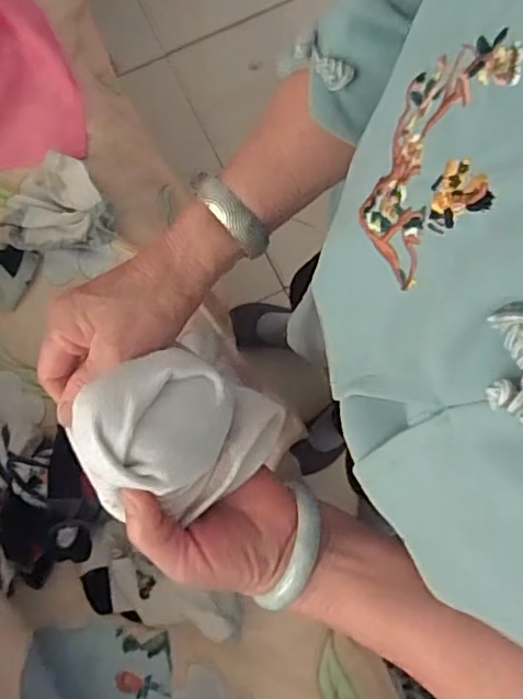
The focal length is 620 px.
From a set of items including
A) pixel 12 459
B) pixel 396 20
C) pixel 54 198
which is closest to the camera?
pixel 396 20

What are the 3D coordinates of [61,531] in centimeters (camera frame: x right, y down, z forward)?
(-20.1, 17.9, 62.0)

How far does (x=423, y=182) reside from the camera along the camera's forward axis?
231 millimetres

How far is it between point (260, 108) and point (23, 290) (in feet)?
2.817

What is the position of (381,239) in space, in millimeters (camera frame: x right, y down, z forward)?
(46, -45, 255)

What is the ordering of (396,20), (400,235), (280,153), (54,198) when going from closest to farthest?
(400,235) < (396,20) < (280,153) < (54,198)

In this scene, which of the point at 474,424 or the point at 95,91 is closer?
the point at 474,424

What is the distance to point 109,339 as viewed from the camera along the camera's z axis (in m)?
0.342

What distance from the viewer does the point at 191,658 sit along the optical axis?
0.701 metres

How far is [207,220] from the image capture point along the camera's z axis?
35.0 cm

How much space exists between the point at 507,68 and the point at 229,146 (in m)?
1.235

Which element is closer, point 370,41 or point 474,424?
point 474,424

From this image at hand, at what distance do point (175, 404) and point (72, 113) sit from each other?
0.558 m

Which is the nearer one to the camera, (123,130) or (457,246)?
(457,246)

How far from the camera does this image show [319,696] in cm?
70.1

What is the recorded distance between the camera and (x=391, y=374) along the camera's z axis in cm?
24.9

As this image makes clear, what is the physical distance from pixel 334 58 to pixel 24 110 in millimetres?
537

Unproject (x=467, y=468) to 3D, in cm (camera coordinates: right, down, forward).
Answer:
(6.8, 3.8, 22.9)

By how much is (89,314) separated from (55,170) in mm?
418

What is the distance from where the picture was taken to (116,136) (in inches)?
30.01

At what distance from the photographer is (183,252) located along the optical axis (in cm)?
34.9

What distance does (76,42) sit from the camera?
0.753m

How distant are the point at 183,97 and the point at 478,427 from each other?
49.85 inches
